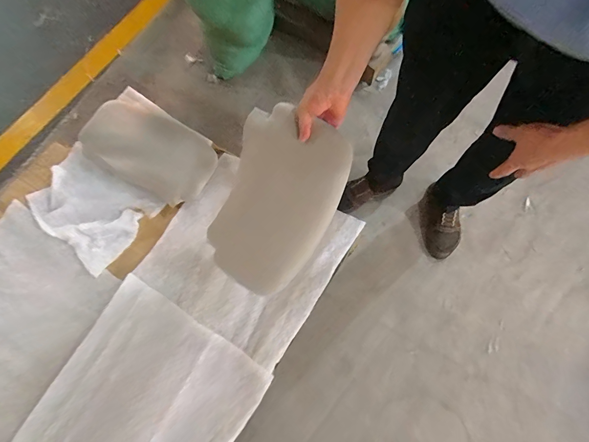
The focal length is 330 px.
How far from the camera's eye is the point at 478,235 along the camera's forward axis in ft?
3.756

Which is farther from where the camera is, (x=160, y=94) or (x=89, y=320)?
(x=160, y=94)

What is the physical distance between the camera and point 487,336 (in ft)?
3.512

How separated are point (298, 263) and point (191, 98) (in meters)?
0.933

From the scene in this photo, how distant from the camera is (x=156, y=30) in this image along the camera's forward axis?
1369 mm

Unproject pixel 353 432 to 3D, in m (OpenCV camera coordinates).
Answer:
(0.182, 0.656, 1.017)

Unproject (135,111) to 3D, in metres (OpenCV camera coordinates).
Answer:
(-0.547, -0.375, 1.126)

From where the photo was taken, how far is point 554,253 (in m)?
1.128

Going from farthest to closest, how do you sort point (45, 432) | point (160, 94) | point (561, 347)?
point (160, 94), point (561, 347), point (45, 432)

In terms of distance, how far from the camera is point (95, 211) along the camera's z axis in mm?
1057

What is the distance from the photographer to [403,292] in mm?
1132

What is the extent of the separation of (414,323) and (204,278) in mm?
708

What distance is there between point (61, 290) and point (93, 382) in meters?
0.289

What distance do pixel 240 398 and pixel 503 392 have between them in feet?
2.672

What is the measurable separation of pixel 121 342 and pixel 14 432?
1.102ft

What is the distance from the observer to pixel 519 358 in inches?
40.96

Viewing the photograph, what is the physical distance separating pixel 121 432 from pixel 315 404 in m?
0.555

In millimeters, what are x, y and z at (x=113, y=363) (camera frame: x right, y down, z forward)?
(-518, 408, 939)

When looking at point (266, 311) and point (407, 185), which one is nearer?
point (266, 311)

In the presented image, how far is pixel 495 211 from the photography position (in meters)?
1.162

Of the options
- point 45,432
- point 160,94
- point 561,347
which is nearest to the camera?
point 45,432

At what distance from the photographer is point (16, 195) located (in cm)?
110.4
